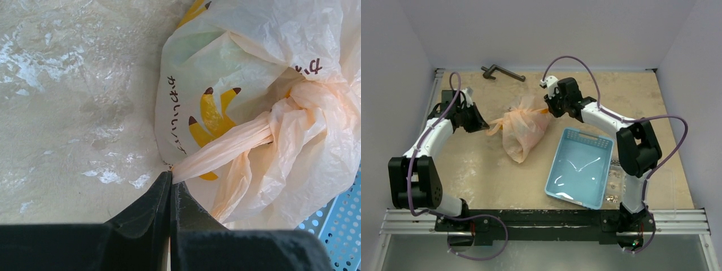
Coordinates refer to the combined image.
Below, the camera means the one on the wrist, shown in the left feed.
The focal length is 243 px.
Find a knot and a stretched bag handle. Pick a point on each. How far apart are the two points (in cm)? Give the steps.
Knot: at (303, 107), depth ≈ 15.4 cm
Stretched bag handle: at (224, 147), depth ≈ 14.1 cm
Gap across the image ≈ 5.8 cm
Depth gap = 15.4 − 14.1 = 1.3 cm
Distance = √(gap across the image² + depth gap²) = √(5.8² + 1.3²) = 5.9 cm
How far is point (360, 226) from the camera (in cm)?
46.7
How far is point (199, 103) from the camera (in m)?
0.188
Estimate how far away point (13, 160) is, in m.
0.196
